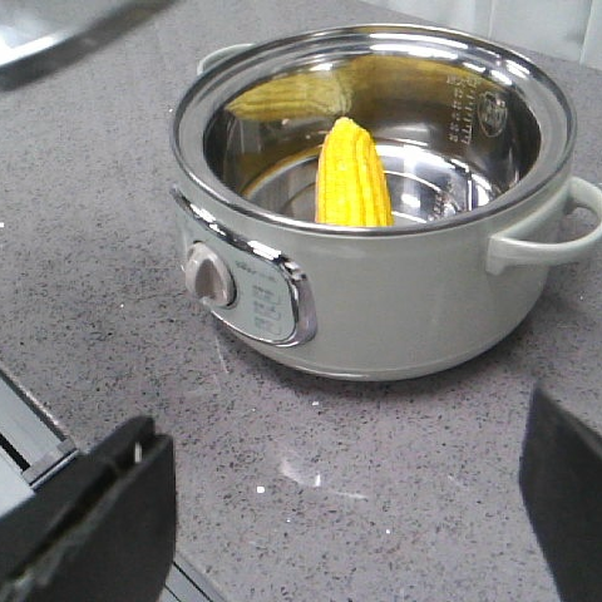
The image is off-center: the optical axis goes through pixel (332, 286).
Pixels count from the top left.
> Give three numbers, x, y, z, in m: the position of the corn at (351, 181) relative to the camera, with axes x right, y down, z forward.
0.012, -0.066, 0.386
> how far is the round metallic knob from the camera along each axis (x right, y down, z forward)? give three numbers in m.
-0.069, -0.003, 0.344
